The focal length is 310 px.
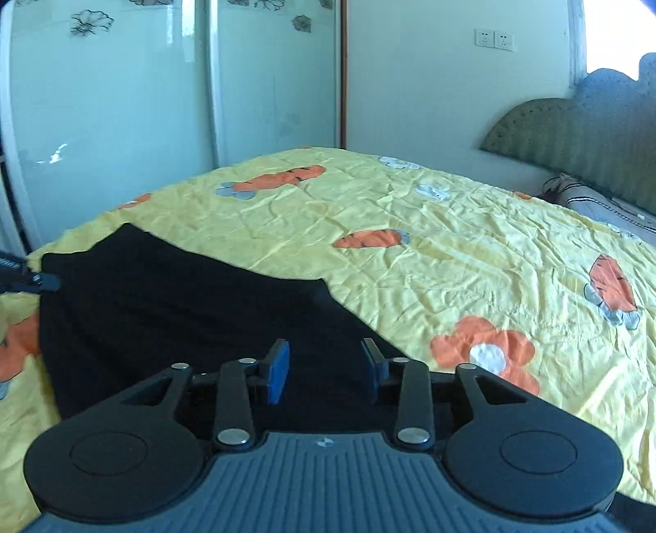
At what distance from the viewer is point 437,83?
1147 millimetres

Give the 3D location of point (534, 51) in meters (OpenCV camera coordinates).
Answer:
(0.889, -0.946, 0.800)

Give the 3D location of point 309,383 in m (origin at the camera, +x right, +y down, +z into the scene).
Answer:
(-0.011, 0.074, 0.201)

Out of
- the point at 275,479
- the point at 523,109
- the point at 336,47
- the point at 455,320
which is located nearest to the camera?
the point at 275,479

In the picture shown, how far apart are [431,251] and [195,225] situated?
32.3 centimetres

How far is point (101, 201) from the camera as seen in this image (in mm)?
744

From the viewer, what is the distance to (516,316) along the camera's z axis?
0.847 feet

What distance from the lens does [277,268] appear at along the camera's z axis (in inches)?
12.89

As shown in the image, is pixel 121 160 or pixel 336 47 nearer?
pixel 121 160

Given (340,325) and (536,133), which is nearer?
(340,325)

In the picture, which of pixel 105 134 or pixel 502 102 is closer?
pixel 105 134

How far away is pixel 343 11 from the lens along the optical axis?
1.155 metres

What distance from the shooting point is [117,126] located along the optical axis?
27.23 inches

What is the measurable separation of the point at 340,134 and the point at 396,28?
2.200 ft

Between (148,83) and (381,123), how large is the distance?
3.673ft

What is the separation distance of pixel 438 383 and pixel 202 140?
44.10 inches

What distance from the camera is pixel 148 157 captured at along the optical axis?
0.824 meters

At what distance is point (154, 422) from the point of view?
0.055 meters

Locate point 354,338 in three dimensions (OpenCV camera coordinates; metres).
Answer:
(0.022, 0.048, 0.231)

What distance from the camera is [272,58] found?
1.006 m

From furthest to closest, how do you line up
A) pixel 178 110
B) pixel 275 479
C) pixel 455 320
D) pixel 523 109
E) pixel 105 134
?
1. pixel 523 109
2. pixel 178 110
3. pixel 105 134
4. pixel 455 320
5. pixel 275 479

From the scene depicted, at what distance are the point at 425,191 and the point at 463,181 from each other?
150mm

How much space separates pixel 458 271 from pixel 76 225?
0.992 meters
